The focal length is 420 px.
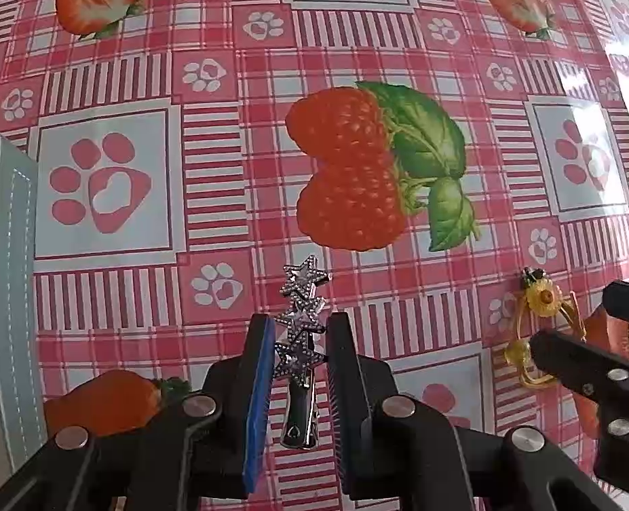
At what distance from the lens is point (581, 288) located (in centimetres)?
19.2

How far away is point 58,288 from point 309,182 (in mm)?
117

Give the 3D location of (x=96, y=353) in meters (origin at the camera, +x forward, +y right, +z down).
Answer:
(0.153, -0.089, 0.042)

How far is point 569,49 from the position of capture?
8.51 inches

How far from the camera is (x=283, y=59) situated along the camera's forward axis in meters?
0.182

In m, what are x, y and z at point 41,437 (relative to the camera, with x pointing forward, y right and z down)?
(0.136, -0.112, 0.079)

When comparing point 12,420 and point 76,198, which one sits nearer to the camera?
point 12,420

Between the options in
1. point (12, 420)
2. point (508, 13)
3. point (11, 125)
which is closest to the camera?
point (12, 420)

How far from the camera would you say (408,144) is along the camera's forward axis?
186 millimetres

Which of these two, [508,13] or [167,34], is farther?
[508,13]

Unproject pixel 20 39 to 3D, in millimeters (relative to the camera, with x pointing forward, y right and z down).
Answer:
(161, -158, -112)

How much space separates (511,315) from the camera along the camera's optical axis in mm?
184

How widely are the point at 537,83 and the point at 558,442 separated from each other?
20.1cm

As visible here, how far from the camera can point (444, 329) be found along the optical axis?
0.583 ft

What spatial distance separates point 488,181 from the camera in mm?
191

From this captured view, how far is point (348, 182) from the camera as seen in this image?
179 mm

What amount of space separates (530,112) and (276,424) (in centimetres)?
20.4

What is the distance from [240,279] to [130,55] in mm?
119

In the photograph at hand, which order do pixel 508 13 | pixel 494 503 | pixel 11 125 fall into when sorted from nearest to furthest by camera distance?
pixel 494 503
pixel 11 125
pixel 508 13

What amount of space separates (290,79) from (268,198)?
2.31 inches

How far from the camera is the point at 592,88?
214 mm

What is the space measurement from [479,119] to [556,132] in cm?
5.4

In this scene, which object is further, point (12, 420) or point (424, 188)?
point (424, 188)
